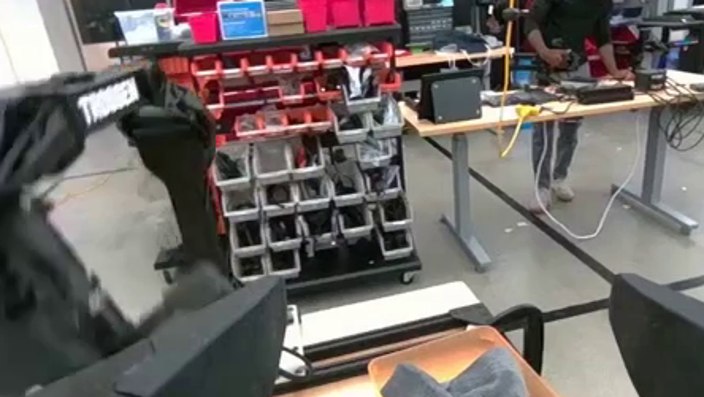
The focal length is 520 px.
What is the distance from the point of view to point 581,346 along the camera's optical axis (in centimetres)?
196.1

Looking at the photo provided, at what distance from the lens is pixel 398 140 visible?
2397mm

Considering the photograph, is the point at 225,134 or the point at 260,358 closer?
the point at 260,358

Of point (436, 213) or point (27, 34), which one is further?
point (27, 34)

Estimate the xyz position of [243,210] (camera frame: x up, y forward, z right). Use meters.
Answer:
(-0.055, 2.340, -0.481)

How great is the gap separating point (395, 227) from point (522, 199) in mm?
1313

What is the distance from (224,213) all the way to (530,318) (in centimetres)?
180.4

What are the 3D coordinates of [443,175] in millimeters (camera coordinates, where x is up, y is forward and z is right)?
(177, 3941, 716)

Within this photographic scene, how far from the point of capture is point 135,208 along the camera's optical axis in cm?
396.6

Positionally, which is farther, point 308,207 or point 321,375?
point 308,207

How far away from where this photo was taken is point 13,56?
5.161 m

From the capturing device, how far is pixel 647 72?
260.9 centimetres

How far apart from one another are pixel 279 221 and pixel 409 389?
191.0cm

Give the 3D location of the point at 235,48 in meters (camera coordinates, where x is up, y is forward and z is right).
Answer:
(0.606, 2.124, -0.467)

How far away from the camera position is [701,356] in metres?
0.072

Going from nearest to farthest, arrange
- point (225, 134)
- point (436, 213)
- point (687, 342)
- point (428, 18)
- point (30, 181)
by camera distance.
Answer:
point (687, 342) < point (30, 181) < point (225, 134) < point (436, 213) < point (428, 18)

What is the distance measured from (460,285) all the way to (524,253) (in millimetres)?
1940

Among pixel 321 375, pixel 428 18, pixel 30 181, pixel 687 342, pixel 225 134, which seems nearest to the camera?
pixel 687 342

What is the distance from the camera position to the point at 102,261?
3188 millimetres

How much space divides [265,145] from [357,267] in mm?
720

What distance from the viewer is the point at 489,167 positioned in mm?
4010

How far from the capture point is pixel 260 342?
0.092m

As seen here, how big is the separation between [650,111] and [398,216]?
1.552 m
